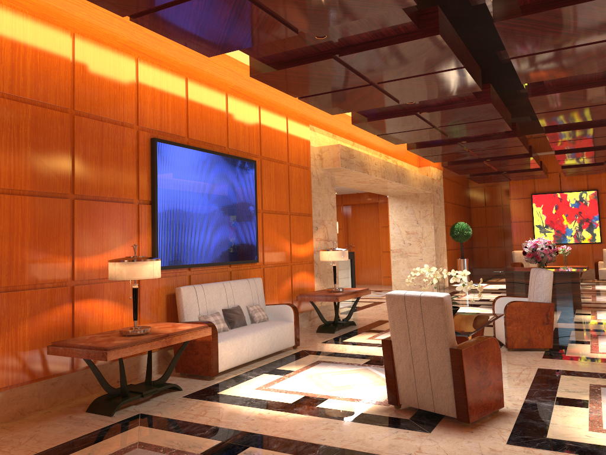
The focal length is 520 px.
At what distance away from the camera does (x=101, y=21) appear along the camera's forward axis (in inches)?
210

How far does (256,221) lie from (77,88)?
10.3 feet

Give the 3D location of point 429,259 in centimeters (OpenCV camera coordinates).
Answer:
(356, 150, 1476)

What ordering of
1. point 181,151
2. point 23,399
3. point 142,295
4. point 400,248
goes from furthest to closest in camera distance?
1. point 400,248
2. point 181,151
3. point 142,295
4. point 23,399

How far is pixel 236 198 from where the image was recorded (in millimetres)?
7041

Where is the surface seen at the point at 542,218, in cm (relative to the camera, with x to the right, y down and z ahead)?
(807, 42, 1764)

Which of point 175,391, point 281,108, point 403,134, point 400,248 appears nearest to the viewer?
point 175,391

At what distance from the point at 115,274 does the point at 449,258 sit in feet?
47.6

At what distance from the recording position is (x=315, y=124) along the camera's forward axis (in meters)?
9.41

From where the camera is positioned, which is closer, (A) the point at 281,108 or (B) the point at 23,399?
(B) the point at 23,399

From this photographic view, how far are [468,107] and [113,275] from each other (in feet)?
18.1

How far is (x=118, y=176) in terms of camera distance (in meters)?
5.36

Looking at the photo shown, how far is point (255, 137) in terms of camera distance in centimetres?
765

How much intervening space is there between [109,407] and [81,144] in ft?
7.90

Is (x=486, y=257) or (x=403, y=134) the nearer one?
(x=403, y=134)

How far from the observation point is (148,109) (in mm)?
5792

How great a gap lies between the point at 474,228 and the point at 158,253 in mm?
17331

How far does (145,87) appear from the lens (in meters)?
5.78

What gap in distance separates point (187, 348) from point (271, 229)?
8.90 feet

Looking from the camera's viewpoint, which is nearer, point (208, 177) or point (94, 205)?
point (94, 205)

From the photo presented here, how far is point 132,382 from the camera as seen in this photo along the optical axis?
539 centimetres

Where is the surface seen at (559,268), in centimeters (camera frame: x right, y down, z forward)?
(503, 122, 1029)

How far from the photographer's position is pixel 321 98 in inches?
273
